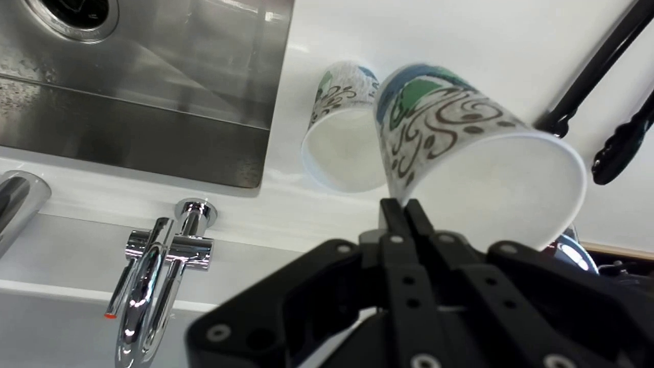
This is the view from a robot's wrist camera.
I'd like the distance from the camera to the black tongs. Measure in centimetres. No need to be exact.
42 cm, roughly.
